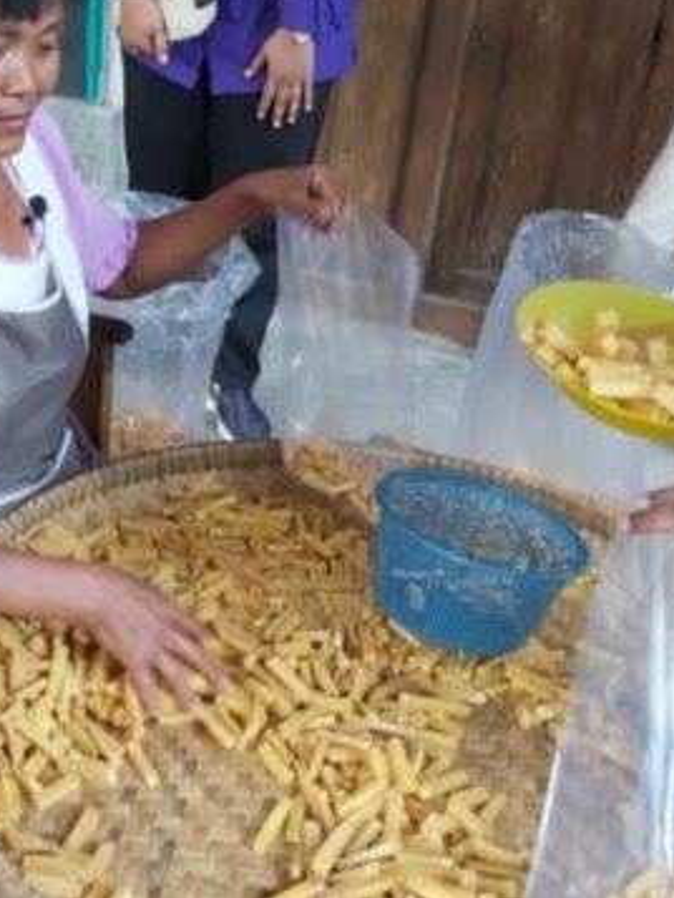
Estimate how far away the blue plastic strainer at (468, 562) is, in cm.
112.0
